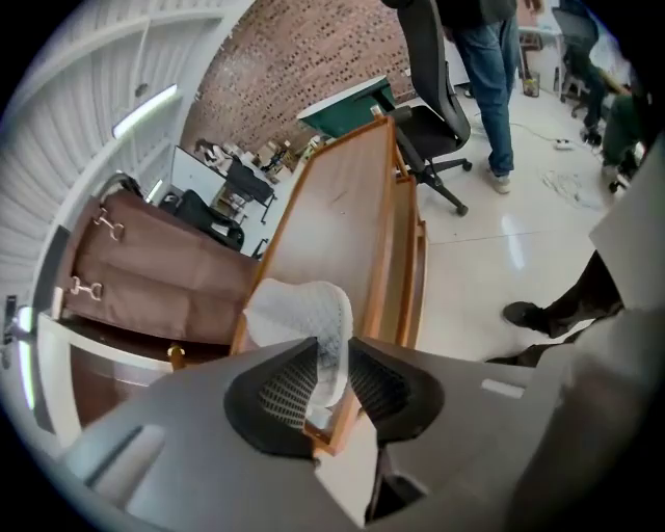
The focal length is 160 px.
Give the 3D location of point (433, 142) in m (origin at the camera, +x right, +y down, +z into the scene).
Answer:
(0.397, -0.479, 0.466)

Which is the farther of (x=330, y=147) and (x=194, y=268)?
(x=330, y=147)

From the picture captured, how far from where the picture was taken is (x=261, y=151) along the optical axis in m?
2.304

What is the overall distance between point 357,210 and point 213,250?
0.337 m

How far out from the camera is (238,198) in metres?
3.585

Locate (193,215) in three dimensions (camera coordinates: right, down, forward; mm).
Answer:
(-1187, -409, 1042)

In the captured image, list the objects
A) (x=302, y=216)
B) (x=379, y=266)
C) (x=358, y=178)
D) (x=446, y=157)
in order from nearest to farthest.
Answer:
1. (x=379, y=266)
2. (x=358, y=178)
3. (x=302, y=216)
4. (x=446, y=157)

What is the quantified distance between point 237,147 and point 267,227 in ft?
7.084

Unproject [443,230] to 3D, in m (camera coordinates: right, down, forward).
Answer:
(0.609, -0.186, 0.759)

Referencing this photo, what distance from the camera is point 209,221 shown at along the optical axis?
1.174m

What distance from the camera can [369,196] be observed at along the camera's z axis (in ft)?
0.867

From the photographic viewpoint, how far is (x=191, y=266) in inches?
10.97

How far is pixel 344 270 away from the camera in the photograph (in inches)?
9.42

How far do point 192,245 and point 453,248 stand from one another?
40.04 inches

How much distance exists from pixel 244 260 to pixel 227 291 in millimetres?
93

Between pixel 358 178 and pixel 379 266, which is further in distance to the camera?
pixel 358 178

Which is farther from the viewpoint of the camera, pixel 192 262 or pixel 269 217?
pixel 269 217

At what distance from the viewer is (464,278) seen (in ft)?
1.998

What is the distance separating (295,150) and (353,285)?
132.24 inches

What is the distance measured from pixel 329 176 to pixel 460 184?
0.957 metres

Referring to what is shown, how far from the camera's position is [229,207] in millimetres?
3801

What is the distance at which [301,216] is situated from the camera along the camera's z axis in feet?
1.217

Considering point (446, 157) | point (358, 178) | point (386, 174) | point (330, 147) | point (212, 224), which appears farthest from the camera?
point (212, 224)
